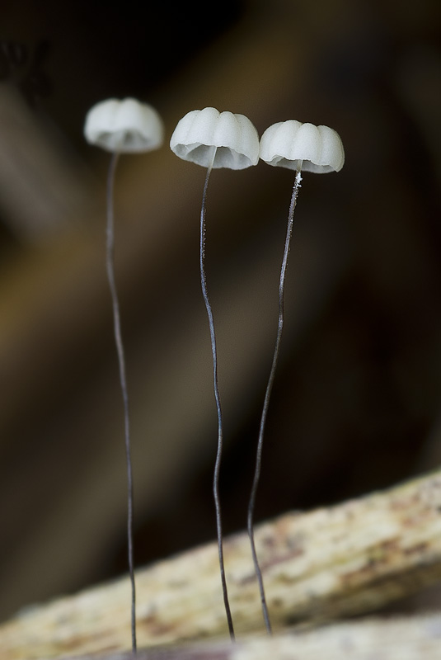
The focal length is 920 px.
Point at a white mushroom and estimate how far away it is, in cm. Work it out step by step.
Position in the image: (121, 139)
Opposite edges: (121, 102), (133, 651)
Apparent span = √((133 - 121)² + (651 - 102)²) = 549 px
Real span ≈ 5.3 cm
Distance = focal length × real span / apparent span = 920 × 5.3 / 549 = 8.9 cm
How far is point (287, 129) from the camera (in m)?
0.075
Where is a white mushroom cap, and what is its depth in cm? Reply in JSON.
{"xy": [218, 136], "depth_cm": 7.5}
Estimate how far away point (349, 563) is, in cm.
9.0
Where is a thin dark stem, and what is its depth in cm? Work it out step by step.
Position in the image: (122, 376)
Opposite edges: (114, 153), (134, 652)
Apparent span = √((134 - 114)² + (652 - 153)²) = 499 px
Real span ≈ 4.7 cm
Distance = focal length × real span / apparent span = 920 × 4.7 / 499 = 8.7 cm
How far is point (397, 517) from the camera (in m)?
0.090
